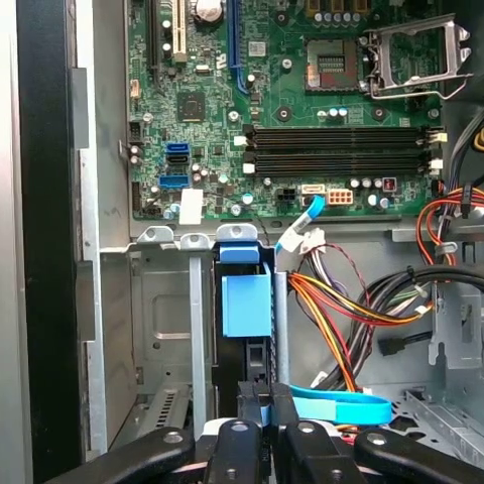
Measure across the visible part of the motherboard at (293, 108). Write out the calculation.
Real size ~ 24.6 cm
Endpoints: (129, 110), (439, 108)
Size in the image = sqrt((439 - 129)**2 + (110 - 108)**2) = 310 px
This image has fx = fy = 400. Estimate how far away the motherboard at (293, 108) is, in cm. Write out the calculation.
Distance = focal length * real size / size in the image = 400 * 24.6 / 310 = 31.7 cm
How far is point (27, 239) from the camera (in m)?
0.152
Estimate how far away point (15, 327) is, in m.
0.329
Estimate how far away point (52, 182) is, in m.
0.152
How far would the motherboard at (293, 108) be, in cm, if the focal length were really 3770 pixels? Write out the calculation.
Distance = focal length * real size / size in the image = 3770 * 24.6 / 310 = 299.2 cm
